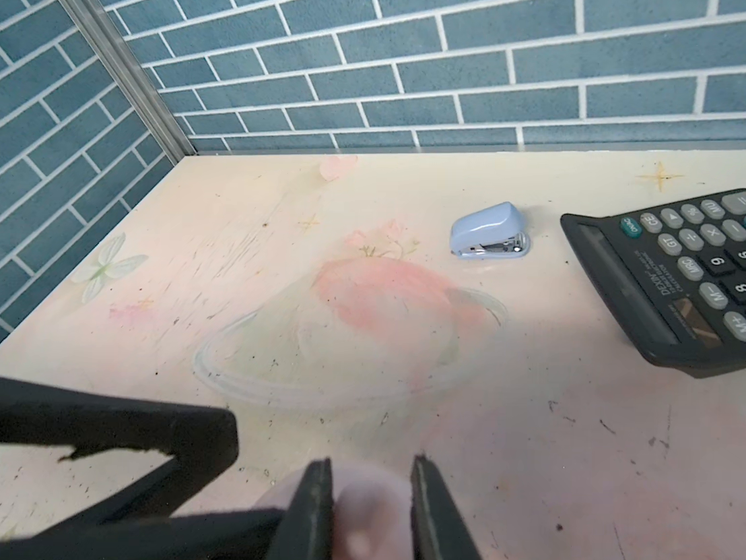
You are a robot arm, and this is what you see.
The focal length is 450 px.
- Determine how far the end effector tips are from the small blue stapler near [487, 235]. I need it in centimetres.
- 28.9 centimetres
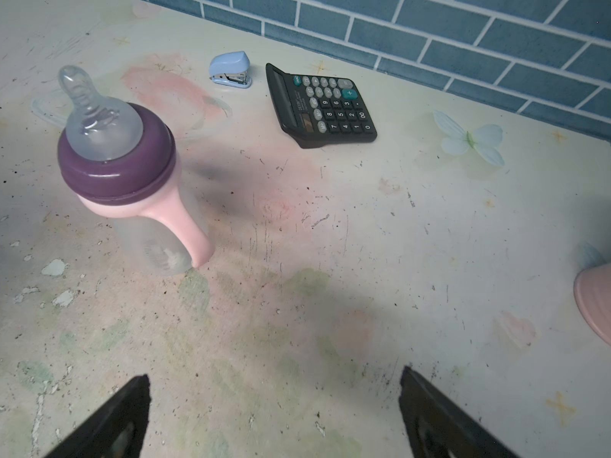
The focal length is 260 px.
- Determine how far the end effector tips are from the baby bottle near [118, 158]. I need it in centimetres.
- 13.5 centimetres
